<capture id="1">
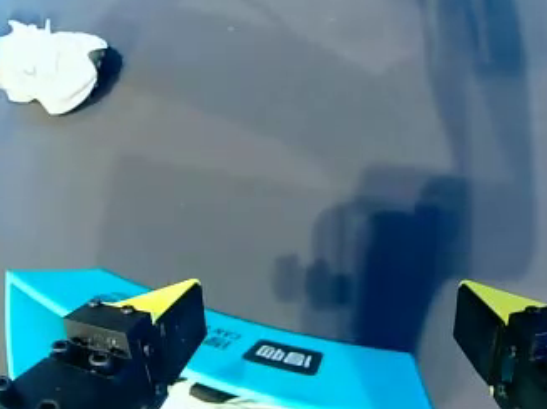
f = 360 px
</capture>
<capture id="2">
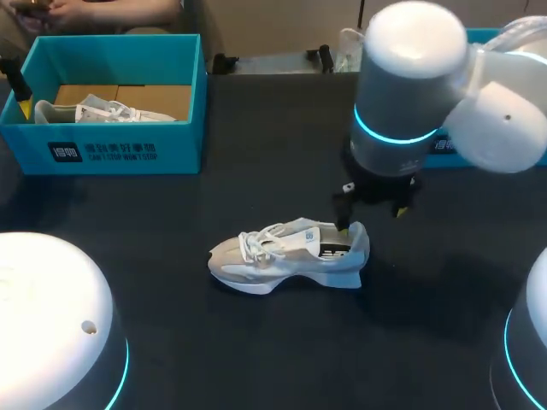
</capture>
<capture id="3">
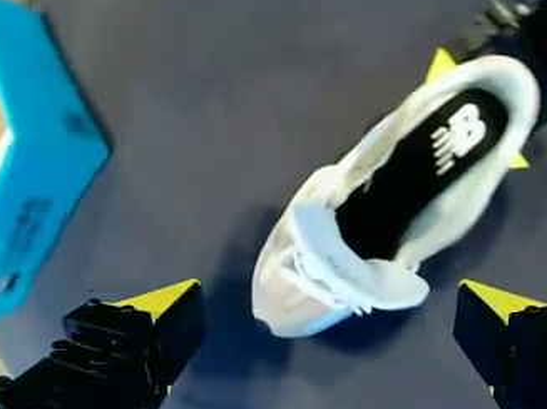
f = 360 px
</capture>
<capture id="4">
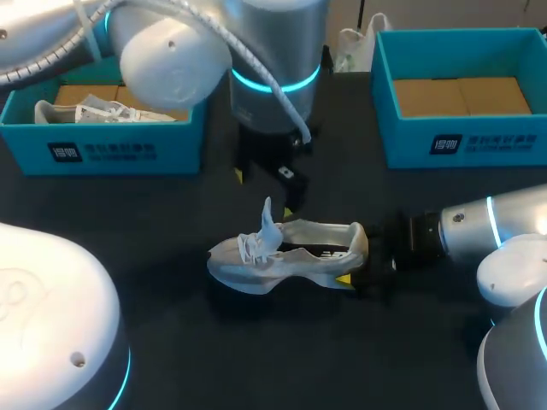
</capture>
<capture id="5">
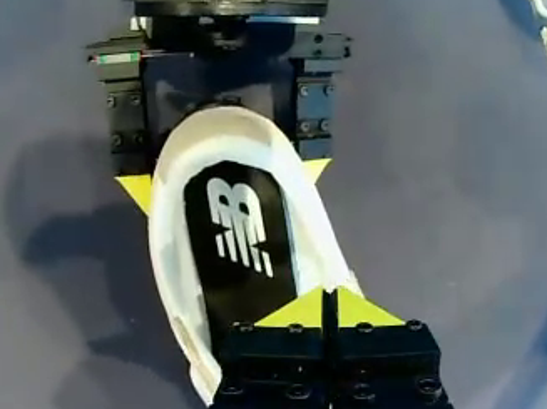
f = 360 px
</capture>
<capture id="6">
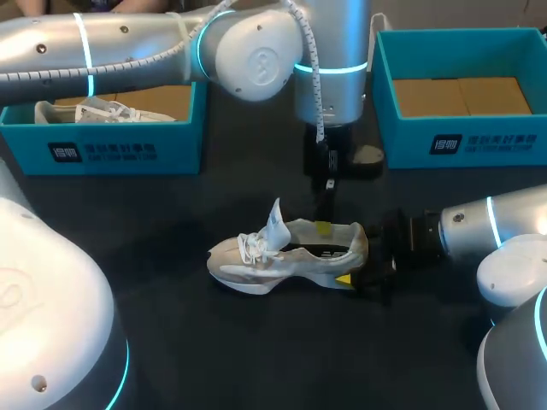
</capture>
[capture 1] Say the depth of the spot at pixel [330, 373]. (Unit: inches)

9.6

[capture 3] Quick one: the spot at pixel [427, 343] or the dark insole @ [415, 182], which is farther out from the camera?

spot at pixel [427, 343]

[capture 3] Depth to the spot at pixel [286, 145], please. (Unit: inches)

12.9

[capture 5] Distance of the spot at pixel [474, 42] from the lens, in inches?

10.9

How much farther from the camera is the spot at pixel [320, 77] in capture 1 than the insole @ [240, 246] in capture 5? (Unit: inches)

5.9

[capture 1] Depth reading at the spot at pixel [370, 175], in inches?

13.0

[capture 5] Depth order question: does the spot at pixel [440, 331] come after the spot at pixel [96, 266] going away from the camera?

Yep.

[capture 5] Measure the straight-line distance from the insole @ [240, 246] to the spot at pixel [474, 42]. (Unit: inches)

11.3

